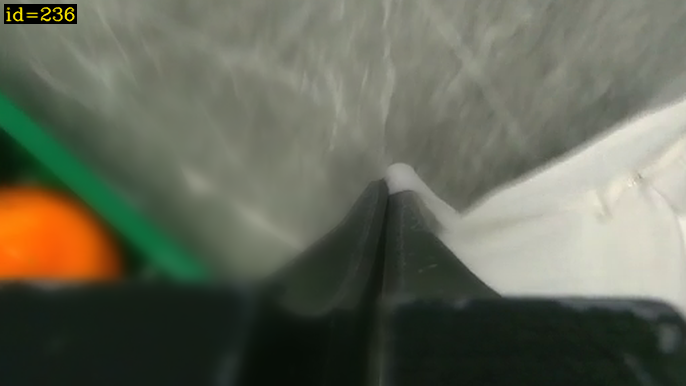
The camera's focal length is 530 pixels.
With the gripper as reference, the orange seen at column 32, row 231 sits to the left.
